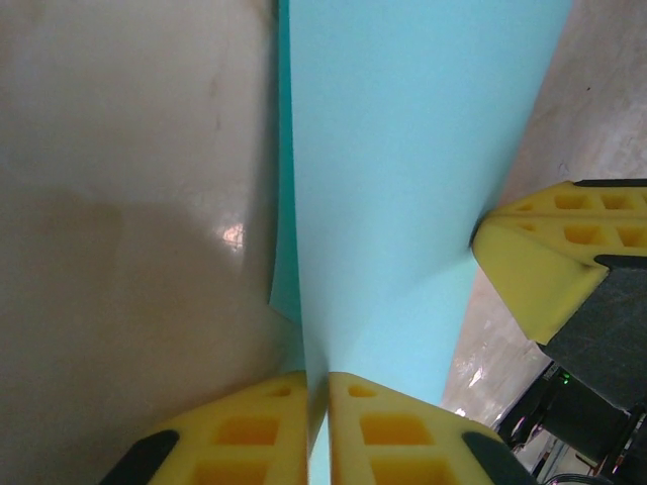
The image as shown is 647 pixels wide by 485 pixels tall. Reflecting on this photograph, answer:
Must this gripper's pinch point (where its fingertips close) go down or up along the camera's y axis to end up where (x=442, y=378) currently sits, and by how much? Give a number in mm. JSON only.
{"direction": "down", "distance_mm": 24}

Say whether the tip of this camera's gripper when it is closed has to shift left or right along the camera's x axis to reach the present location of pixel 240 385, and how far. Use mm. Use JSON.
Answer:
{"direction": "left", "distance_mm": 18}

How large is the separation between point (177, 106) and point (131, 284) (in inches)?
1.07

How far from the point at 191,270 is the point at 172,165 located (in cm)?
1.8

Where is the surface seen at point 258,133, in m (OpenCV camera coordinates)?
(-0.010, -0.018, 0.065)

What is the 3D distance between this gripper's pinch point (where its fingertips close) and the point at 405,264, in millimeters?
41

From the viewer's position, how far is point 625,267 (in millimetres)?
98

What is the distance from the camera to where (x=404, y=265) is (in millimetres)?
111

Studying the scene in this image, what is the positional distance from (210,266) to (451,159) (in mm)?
71

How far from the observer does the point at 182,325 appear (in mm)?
70

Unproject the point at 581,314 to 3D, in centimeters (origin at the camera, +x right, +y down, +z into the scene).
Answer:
(7.4, 1.9, 11.0)

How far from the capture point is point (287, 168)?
7.1cm

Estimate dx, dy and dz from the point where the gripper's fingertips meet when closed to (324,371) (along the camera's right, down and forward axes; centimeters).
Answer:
(0.1, -0.3, 0.6)

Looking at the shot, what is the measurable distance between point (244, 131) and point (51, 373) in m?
0.05

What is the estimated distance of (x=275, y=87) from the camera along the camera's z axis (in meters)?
0.06

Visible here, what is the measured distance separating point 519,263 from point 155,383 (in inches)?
4.12

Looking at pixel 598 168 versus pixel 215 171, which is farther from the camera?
pixel 598 168

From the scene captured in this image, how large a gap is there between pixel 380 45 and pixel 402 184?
0.108ft

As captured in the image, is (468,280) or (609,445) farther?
(609,445)

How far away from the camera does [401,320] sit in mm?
123

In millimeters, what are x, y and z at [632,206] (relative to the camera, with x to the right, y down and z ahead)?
(94, -12, 118)

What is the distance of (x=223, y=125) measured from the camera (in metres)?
0.06

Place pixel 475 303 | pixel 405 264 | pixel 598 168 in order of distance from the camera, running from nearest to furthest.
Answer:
pixel 405 264, pixel 475 303, pixel 598 168

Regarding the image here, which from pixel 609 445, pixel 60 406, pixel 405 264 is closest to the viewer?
pixel 60 406

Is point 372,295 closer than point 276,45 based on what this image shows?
No

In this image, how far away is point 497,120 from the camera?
11.7 cm

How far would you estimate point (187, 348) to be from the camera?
7.3 cm
